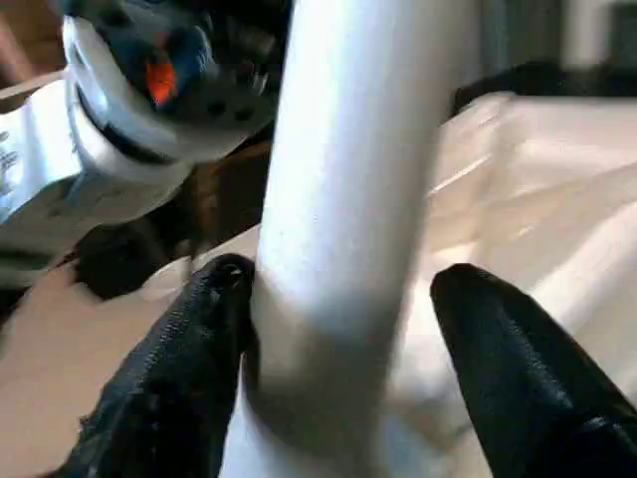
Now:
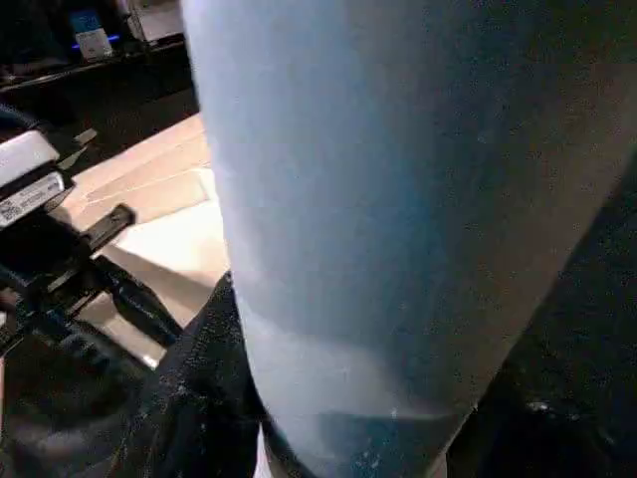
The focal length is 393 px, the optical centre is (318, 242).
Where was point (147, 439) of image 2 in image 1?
on the gripper
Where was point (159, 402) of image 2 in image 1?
on the gripper
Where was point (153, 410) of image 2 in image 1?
on the gripper
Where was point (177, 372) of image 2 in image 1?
on the gripper
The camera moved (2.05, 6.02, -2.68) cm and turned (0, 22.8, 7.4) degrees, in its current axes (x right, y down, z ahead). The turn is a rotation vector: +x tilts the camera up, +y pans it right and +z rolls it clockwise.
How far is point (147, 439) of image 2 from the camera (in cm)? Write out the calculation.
Match in image 1: it moves with the camera, so can't triangulate
Estimated depth: about 6.2 cm
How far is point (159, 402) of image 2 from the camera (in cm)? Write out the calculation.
Match in image 1: it moves with the camera, so can't triangulate
Estimated depth: about 6.7 cm
